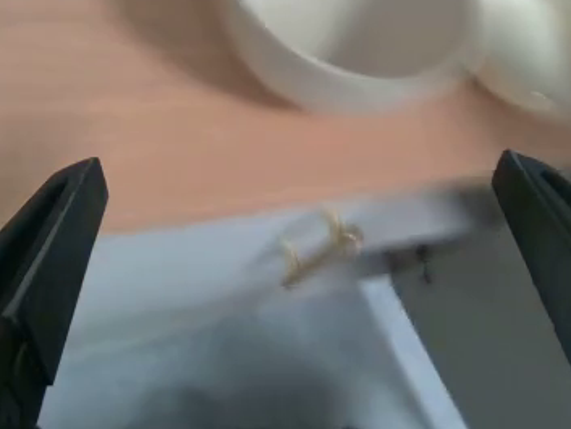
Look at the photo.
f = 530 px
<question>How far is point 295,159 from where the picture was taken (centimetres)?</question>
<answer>Somewhere near 28.0 centimetres.</answer>
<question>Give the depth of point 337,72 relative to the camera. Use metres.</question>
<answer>It's roughly 0.228 metres from the lens.</answer>
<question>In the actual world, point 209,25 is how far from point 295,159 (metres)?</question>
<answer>Around 0.091 metres, point to point.</answer>
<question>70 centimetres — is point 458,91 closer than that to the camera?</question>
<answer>yep</answer>
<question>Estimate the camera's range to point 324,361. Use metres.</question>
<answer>It's 1.082 metres away.</answer>
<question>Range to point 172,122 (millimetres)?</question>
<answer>That's 262 millimetres.</answer>
